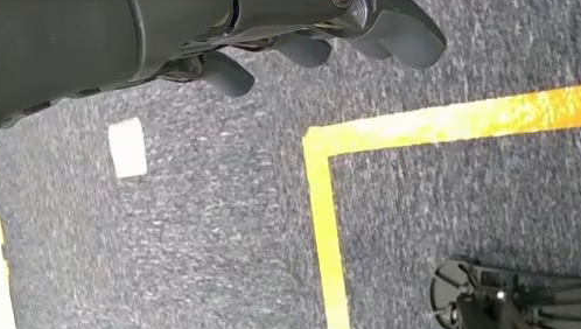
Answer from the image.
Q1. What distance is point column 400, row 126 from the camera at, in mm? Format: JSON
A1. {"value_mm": 350}

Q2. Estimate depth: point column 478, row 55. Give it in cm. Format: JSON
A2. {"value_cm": 31.1}

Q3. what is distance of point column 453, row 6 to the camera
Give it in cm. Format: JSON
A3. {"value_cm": 31.9}

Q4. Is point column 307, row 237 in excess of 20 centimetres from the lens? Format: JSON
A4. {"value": true}

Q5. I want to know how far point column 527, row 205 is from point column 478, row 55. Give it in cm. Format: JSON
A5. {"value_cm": 9.8}

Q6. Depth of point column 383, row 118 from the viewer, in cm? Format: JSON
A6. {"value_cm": 35.9}

